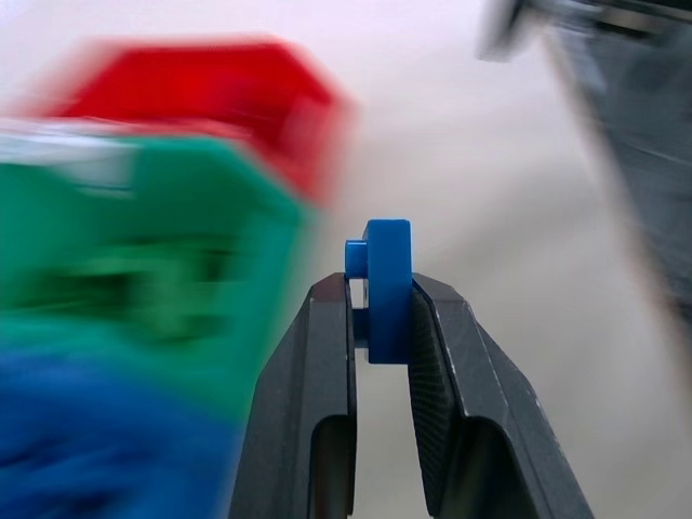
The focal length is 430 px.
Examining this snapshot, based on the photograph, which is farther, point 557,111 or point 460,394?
point 557,111

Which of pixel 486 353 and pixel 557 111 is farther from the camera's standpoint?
pixel 557 111

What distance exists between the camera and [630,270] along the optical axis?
0.743ft

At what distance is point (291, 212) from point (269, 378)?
15.4cm

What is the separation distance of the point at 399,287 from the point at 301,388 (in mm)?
35

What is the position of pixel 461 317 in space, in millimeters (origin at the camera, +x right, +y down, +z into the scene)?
(20, 10, 74)

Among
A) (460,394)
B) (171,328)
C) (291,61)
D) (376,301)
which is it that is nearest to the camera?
(460,394)

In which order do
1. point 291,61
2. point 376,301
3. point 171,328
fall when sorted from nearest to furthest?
point 376,301 → point 171,328 → point 291,61

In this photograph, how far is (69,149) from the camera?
0.218 metres

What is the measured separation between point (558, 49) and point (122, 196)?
0.383 meters

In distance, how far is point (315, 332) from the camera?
0.232ft

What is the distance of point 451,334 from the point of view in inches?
2.74

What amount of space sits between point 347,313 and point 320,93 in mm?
251

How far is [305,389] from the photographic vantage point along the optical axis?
0.202 ft

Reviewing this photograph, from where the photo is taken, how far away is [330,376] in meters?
0.063

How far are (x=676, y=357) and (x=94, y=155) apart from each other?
0.972ft

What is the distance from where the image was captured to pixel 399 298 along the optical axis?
8.9cm

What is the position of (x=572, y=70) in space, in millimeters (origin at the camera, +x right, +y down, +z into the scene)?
(193, -162, 359)

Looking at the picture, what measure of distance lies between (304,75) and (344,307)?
0.823ft

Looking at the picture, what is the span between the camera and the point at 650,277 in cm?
22.2

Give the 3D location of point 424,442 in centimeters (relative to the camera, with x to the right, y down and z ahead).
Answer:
(1.3, 3.1, 7.2)

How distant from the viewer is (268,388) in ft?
0.208
